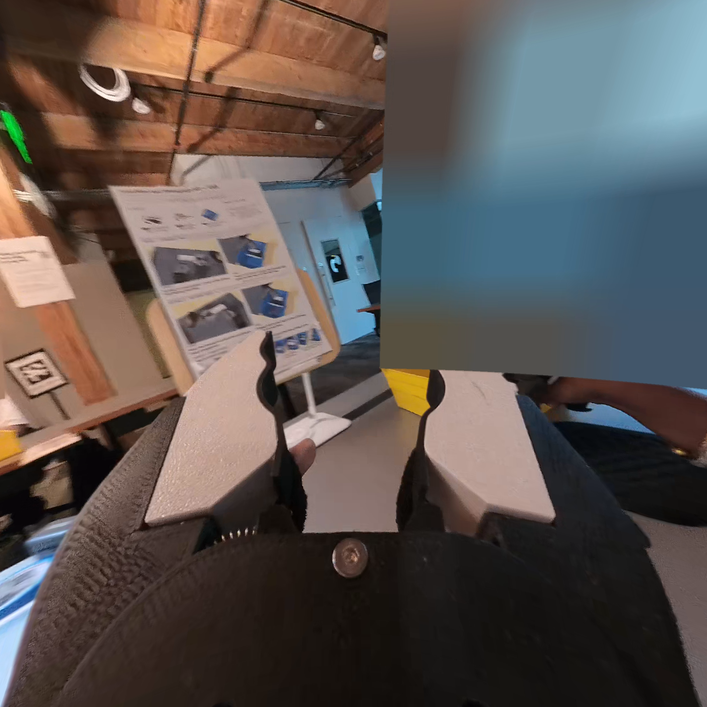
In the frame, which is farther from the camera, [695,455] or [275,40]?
[275,40]

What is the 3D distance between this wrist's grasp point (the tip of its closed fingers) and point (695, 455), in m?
0.379

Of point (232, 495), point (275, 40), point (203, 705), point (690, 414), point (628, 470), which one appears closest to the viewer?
point (203, 705)

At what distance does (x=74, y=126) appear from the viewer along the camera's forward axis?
3044 millimetres

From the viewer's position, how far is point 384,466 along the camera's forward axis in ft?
1.576

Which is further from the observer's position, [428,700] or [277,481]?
[277,481]

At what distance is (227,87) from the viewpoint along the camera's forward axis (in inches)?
129.24

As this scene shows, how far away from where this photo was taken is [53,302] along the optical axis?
205.3 centimetres

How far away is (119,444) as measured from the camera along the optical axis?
5.607ft

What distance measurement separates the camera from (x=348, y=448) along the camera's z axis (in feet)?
1.858

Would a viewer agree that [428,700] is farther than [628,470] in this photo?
No

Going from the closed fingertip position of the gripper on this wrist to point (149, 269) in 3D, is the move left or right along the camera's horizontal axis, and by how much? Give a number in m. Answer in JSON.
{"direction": "left", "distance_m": 0.371}

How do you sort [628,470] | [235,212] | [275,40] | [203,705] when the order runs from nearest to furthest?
1. [203,705]
2. [628,470]
3. [235,212]
4. [275,40]

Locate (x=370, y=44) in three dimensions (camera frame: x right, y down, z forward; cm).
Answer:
(18.6, -342.1, 328.7)

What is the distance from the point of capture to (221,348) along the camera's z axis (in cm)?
57.0

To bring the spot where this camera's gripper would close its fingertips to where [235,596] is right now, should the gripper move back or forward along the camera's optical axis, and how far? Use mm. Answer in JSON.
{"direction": "back", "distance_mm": 99}

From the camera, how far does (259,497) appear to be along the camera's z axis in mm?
68

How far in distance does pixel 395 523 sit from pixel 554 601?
361mm

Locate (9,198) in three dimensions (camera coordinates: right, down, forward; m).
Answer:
(-2.231, -1.005, 1.925)

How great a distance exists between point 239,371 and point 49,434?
215.8cm

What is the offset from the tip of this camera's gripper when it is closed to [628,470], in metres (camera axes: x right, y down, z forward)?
(0.295, 0.134, 0.174)

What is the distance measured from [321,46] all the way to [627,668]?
4501mm

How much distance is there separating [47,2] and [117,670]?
3.790 m

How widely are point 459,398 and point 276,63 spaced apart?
168.73 inches

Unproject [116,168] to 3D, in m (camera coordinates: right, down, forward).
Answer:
(-3.260, -2.555, 4.087)

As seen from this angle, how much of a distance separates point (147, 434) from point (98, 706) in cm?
5.1

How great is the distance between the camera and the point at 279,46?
296.2cm
